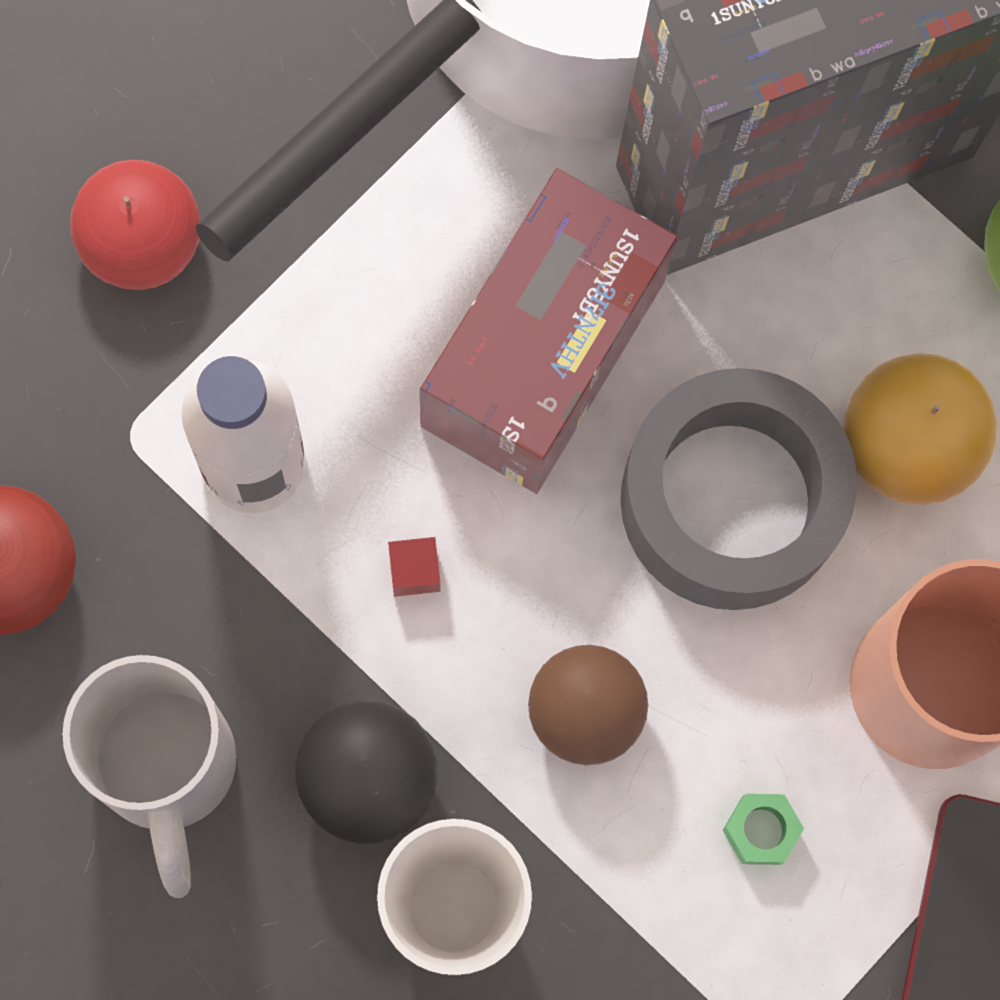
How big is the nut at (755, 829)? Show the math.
Real size: about 3.8 cm
Endpoints: (723, 829), (803, 829)
Size in pixels = 803 - 723 = 80 px
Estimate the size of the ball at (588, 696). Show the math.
Real size: about 5.5 cm
Endpoints: (588, 645), (588, 764)
Size in pixels = 764 - 645 = 119 px
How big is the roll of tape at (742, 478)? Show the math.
Real size: about 11.6 cm
Endpoints: (669, 589), (803, 388)
Size in pixels = sqrt((803 - 669)^2 + (589 - 388)^2) = 242 px
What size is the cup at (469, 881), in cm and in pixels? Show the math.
Real size: about 6.7 cm
Endpoints: (400, 951), (509, 842)
Size in pixels = sqrt((509 - 400)^2 + (951 - 842)^2) = 154 px
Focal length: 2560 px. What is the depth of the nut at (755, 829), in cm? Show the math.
Depth = focal length * real size / size in pixels = 2560 * 3.8 / 80 = 121.6 cm
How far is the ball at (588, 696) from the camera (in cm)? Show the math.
Depth = focal length * real size / size in pixels = 2560 * 5.5 / 119 = 118.3 cm
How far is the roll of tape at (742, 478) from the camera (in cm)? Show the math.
Depth = focal length * real size / size in pixels = 2560 * 11.6 / 242 = 122.7 cm
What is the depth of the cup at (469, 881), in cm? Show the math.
Depth = focal length * real size / size in pixels = 2560 * 6.7 / 154 = 111.4 cm
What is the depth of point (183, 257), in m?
1.25
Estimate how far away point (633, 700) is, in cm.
119.1
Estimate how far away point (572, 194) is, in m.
1.21
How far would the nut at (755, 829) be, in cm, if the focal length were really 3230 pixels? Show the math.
Depth = focal length * real size / size in pixels = 3230 * 3.8 / 80 = 153.4 cm
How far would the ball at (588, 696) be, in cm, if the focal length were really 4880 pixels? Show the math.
Depth = focal length * real size / size in pixels = 4880 * 5.5 / 119 = 225.5 cm
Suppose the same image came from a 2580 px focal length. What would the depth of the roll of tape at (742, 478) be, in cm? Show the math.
Depth = focal length * real size / size in pixels = 2580 * 11.6 / 242 = 123.7 cm
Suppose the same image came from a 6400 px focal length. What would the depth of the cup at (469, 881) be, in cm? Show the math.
Depth = focal length * real size / size in pixels = 6400 * 6.7 / 154 = 278.4 cm
